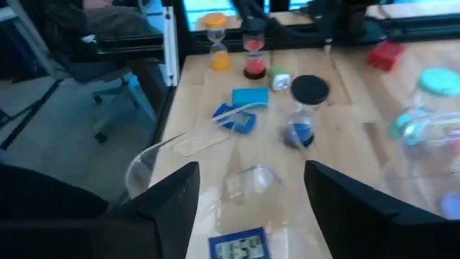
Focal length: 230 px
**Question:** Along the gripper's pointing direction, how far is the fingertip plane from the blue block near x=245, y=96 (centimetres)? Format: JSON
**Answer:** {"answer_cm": 29.9}

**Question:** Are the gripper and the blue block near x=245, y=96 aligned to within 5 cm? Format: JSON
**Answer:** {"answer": true}

